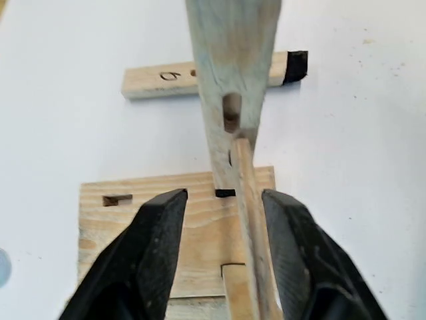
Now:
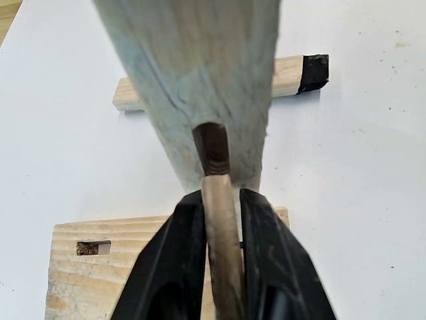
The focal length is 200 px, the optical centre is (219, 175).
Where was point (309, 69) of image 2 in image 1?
[292, 63]
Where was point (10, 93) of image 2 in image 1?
[14, 79]
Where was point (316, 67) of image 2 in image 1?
[297, 61]
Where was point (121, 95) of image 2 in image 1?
[129, 85]
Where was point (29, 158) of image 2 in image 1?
[43, 141]
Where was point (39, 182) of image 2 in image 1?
[56, 163]
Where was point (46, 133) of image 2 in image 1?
[57, 118]
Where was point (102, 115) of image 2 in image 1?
[111, 101]
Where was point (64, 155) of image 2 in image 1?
[78, 138]
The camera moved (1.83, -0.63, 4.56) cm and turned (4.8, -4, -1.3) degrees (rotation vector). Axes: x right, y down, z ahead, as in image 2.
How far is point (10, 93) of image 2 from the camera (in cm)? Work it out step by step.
Match in image 1: (14, 79)
Lens distortion: small
Corrected for the turn = (14, 79) rotated by (-4.8, 4, 1.3) degrees = (49, 100)
Shift in x = 49 - 10 = 39 px
Pixels from centre = 49 - 219 = -170 px
Depth = (focal length * move right - pixels from centre * move ahead) / shift = (200 * 1.83 - (-170) * 4.56) / 39 = (366 - (-775.2)) / 39 = 1141.2 / 39 = 29.3 cm
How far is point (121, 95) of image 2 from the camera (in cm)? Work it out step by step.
Match in image 1: (129, 85)
Lens distortion: small
Corrected for the turn = (129, 85) rotated by (-4.8, 4, 1.3) degrees = (150, 105)
Shift in x = 150 - 121 = 29 px
Pixels from centre = 150 - 219 = -69 px
Depth = (focal length * move right - pixels from centre * move ahead) / shift = (200 * 1.83 - (-69) * 4.56) / 29 = (366 - (-314.64)) / 29 = 680.64 / 29 = 23.5 cm
